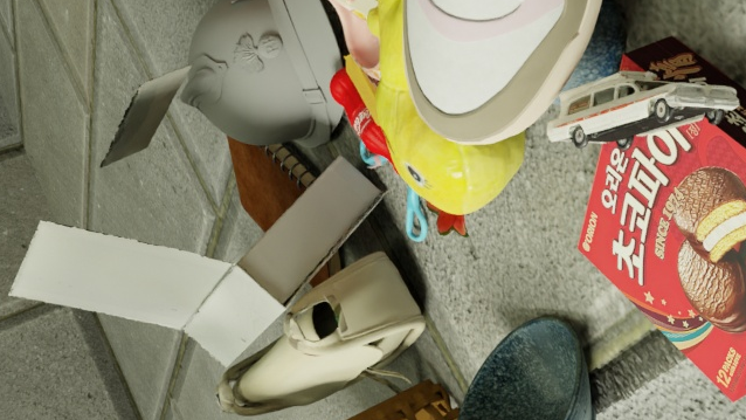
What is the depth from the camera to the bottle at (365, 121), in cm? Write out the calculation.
Edges: (335, 73), (390, 163)
Real span parallel to the image plane ≈ 8.8 cm
Span in the image = sqrt((390 - 335)^2 + (163 - 73)^2) = 105 px
Focal length ≈ 1070 px
Depth = focal length * real span / span in the image = 1070 * 8.8 / 105 = 89.7 cm
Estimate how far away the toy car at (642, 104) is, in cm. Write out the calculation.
Edges: (549, 140), (735, 88)
Real span parallel to the image plane ≈ 9.9 cm
Span in the image = sqrt((735 - 549)^2 + (140 - 88)^2) = 193 px
Depth = focal length * real span / span in the image = 1070 * 9.9 / 193 = 54.9 cm
